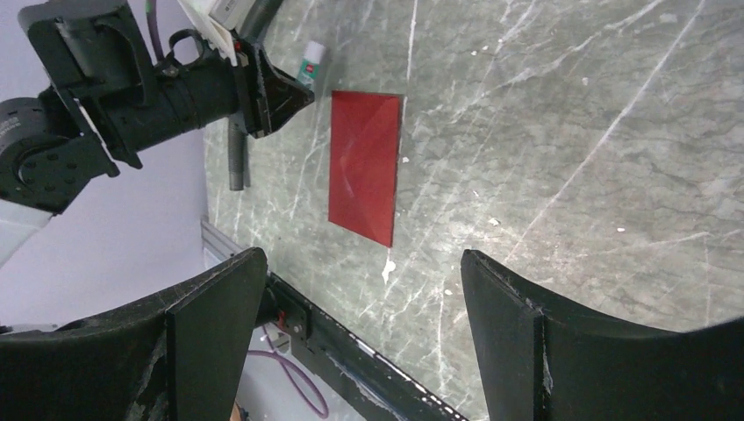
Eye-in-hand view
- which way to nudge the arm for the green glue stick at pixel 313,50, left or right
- Should be left.
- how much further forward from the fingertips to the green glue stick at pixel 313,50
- Around 0.347 metres to go.
